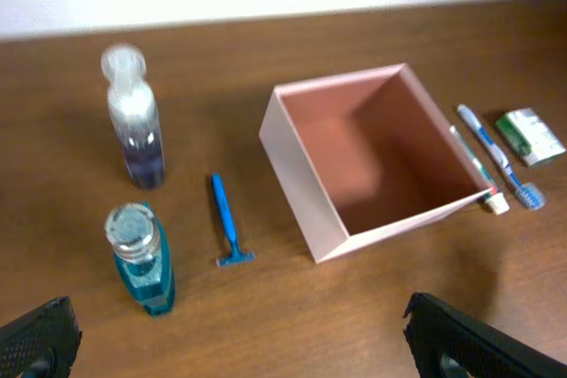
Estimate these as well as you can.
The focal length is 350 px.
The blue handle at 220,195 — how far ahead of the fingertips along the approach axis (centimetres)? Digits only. 29.6
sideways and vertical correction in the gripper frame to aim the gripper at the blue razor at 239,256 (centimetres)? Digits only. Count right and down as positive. [-0.8, 16.6]
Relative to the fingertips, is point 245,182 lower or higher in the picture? Higher.
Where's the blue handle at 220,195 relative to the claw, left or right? left
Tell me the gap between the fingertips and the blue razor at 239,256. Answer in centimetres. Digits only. 29.8
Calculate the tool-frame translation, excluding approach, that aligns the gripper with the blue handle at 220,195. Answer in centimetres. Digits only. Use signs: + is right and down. [-3.1, 11.4]
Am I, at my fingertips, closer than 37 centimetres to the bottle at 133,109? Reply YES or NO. YES.
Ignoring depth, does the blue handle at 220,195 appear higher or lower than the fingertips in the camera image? Higher.
